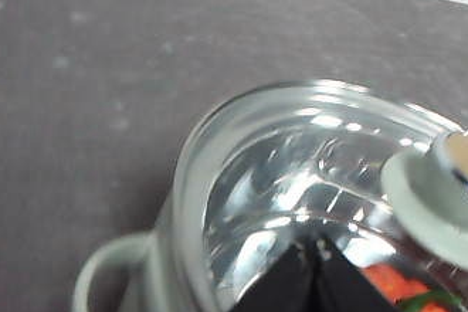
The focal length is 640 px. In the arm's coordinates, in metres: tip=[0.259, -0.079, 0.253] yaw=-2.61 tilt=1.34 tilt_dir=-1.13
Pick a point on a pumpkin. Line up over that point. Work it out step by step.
Pumpkin: pixel (423, 302)
Spot straight below the gripper: below the image
Error right in the image ≈ 0.116 m
Error up in the image ≈ 0.136 m
Image right, in the arm's axes = (cos(yaw), sin(yaw)) = (cos(-2.61), sin(-2.61)) = (-0.862, -0.507)
Image up, in the arm's axes = (-sin(yaw), cos(yaw)) = (0.507, -0.862)
Move = error right × image right + error up × image up = 0.116 × (-0.862, -0.507) + 0.136 × (0.507, -0.862) = (-0.031, -0.176) m
Goal = tip + move = (0.259, -0.079) + (-0.031, -0.176) = (0.228, -0.255) m
Length of the move = √((-0.031)² + (-0.176)²) = 0.179 m
Lined up before the move (within 0.02 m)? 0.179 ≥ 0.02, so no
